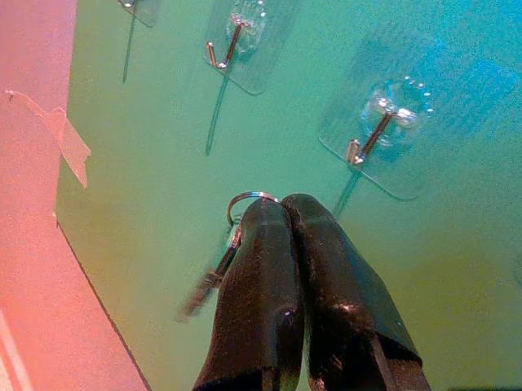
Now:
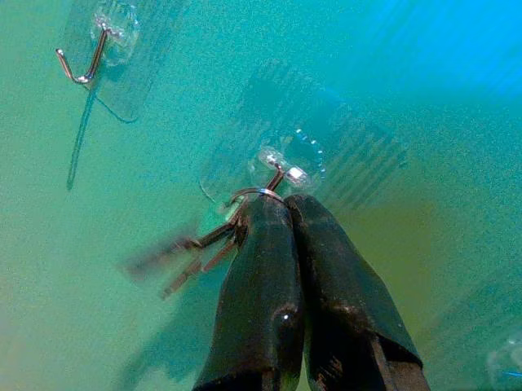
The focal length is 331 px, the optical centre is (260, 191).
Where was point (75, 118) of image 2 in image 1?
[212, 98]
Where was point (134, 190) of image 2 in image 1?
[261, 149]
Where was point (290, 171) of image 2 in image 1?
[399, 112]
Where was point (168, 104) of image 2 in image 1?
[290, 74]
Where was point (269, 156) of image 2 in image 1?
[380, 102]
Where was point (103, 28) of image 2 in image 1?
[238, 23]
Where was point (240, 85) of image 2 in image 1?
[353, 47]
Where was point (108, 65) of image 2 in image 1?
[240, 52]
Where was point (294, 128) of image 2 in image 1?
[402, 76]
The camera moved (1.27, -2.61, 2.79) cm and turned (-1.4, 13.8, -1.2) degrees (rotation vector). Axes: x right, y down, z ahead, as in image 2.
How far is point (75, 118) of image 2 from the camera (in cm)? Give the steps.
Match in image 1: (212, 98)
Lens distortion: small
With the camera's turn undone = (212, 98) rotated by (1.4, -13.8, 1.2) degrees = (127, 81)
Shift in x = 127 - 75 = 52 px
Pixels from centre = 127 - 260 = -133 px
Depth = (focal length × move right - pixels from centre × move ahead) / shift = (331 × 1.27 - (-133) × 2.79) / 52 = (420.37 - (-371.07)) / 52 = 791.44 / 52 = 15.2 cm
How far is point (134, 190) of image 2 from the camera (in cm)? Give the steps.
Match in image 1: (261, 149)
Lens distortion: small
With the camera's turn undone = (261, 149) rotated by (1.4, -13.8, 1.2) degrees = (181, 139)
Shift in y = 139 - 190 = -51 px
Pixels from centre = 139 - 191 = -52 px
Depth = (focal length × move down - pixels from centre × move ahead) / shift = (331 × (-2.61) - (-52) × 2.79) / (-51) = (-863.91 - (-145.08)) / (-51) = -718.83 / (-51) = 14.1 cm
